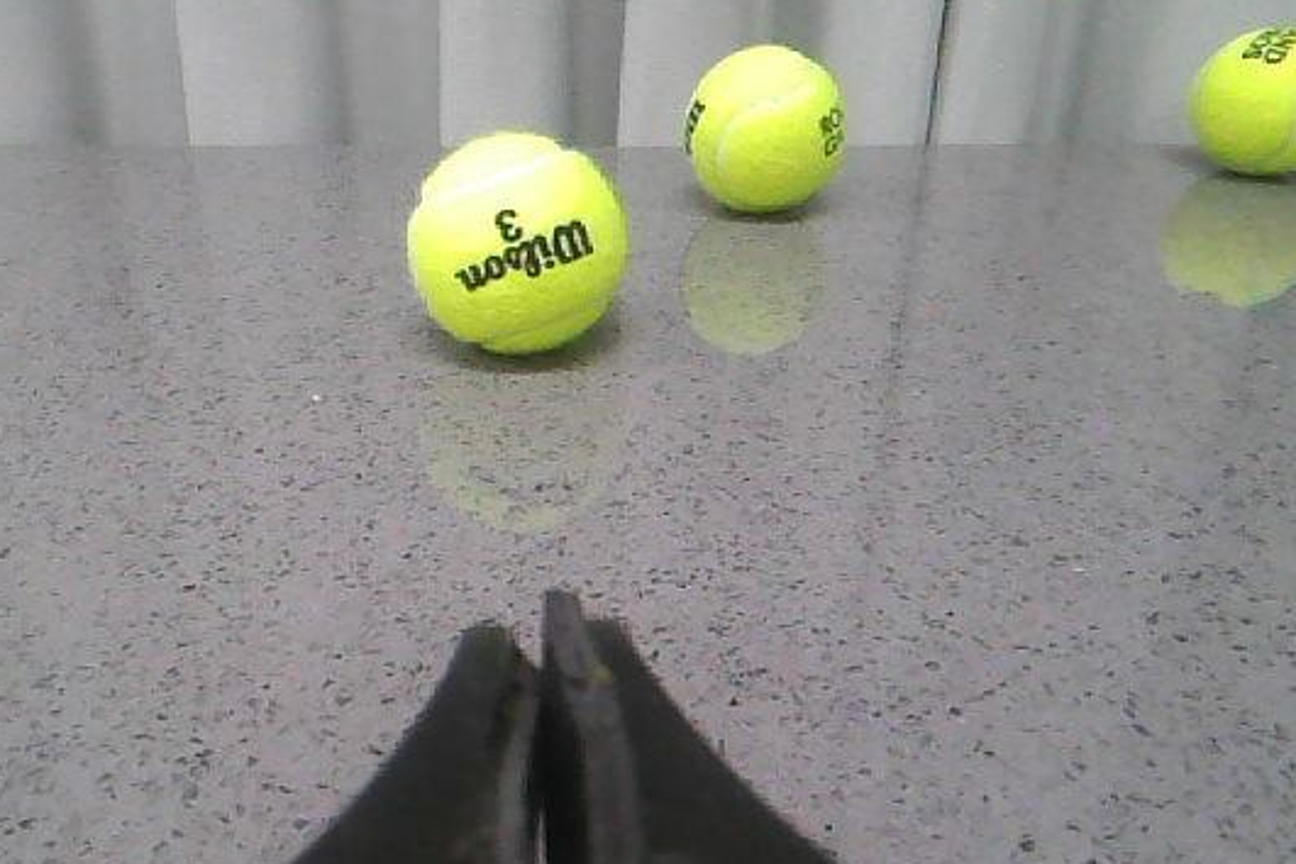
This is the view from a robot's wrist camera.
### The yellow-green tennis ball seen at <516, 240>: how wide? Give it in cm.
6.9 cm

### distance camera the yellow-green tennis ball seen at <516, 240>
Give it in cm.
36.4 cm

